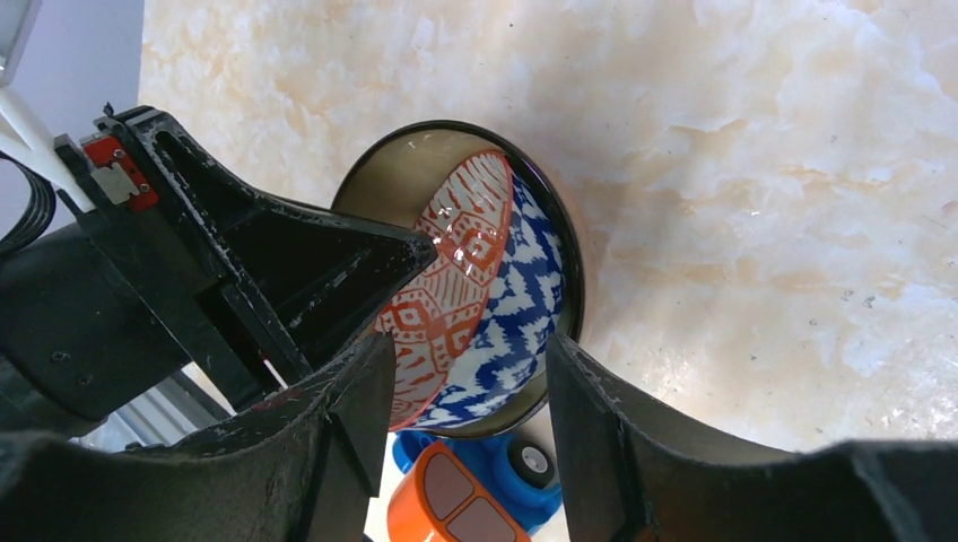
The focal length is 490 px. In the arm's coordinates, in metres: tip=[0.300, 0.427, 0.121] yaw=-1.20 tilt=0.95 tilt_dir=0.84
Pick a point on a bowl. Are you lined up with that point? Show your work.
Bowl: at (400, 169)
Going straight down, the gripper lands at: (485, 335)
Gap right in the picture ≈ -0.062 m
Gap up in the picture ≈ 0.062 m
Picture right, in the arm's axes = (cos(yaw), sin(yaw)) = (cos(-1.20), sin(-1.20)) = (0.362, -0.932)
Picture up, in the arm's axes = (-sin(yaw), cos(yaw)) = (0.932, 0.362)
Move = gap right · picture right + gap up · picture up = -0.062 · (0.362, -0.932) + 0.062 · (0.932, 0.362) = (0.035, 0.080) m
Goal = tip + move = (0.300, 0.427) + (0.035, 0.080) = (0.335, 0.507) m
Distance to move = √(0.035² + 0.080²) = 0.087 m
Lined up (within 0.02 m)? 0.087 ≥ 0.02, so no
